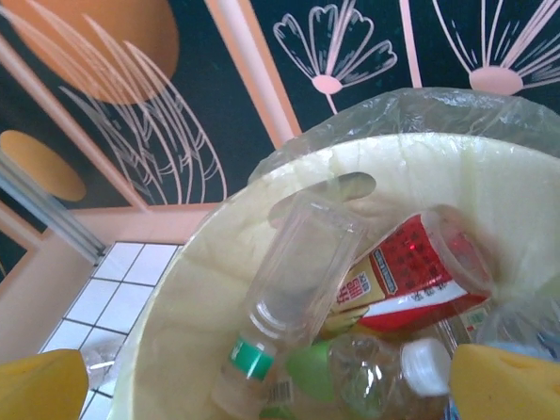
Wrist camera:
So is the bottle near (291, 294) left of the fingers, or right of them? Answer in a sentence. With respect to the fingers, the bottle near (291, 294) is located on the right.
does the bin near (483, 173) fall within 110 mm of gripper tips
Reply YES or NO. NO
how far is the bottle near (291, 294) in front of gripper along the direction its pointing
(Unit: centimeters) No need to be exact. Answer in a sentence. Ignoring sideways offset, the bottle near (291, 294) is ahead of the fingertips along the gripper's pointing direction by 15 cm.
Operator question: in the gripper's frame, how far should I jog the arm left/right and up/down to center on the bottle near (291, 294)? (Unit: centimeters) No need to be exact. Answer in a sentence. The alignment correction needed for the bottle near (291, 294) in gripper coordinates is 2 cm to the right and 9 cm down.
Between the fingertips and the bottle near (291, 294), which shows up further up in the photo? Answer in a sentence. In the photo, the bottle near (291, 294) appears further up.
